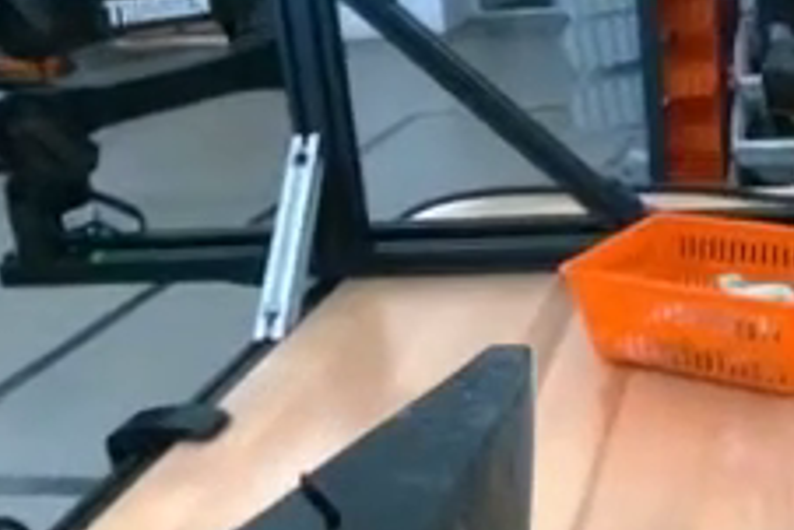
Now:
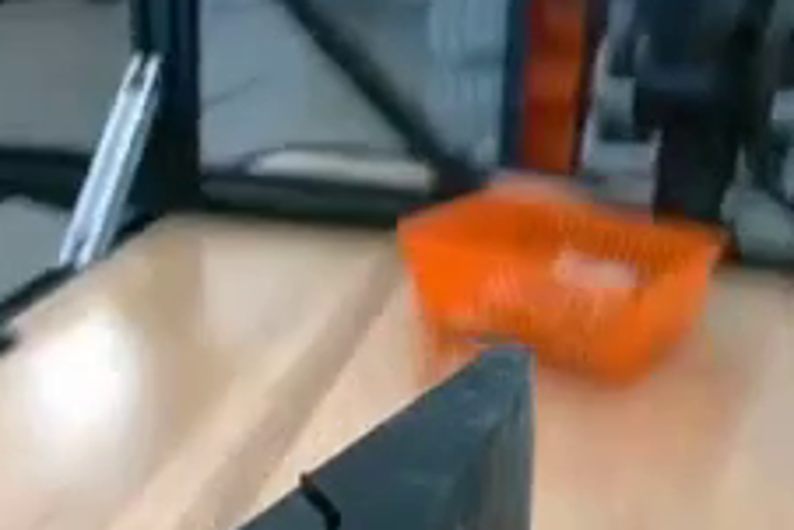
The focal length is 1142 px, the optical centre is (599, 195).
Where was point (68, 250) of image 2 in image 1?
[262, 327]
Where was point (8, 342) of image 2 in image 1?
[222, 422]
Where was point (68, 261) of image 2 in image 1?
[263, 337]
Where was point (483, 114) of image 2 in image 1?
[629, 127]
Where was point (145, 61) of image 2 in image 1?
[307, 136]
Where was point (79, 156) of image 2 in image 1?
[260, 233]
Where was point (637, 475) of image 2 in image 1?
out of view
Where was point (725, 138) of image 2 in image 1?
out of view
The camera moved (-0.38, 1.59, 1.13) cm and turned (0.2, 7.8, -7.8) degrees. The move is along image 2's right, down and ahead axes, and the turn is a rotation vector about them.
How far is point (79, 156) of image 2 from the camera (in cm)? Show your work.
Match in image 1: (260, 233)
Lens distortion: small
With the camera's turn undone = (260, 233) rotated by (-0.2, -7.8, 7.8) degrees = (81, 179)
Parallax in y = 179 − 156 = 23 px
Pixels from centre = 179 − 195 = -16 px
Depth = (focal length × move down − pixels from centre × move ahead) / parallax = (1142 × 1.59 − (-16) × 1.13) / 23 = (1815.78 − (-18.08)) / 23 = 1833.86 / 23 = 79.7 cm
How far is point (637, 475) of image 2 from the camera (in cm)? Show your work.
Match in image 1: out of view, so can't triangulate
Depth by eye ≈ 49.1 cm
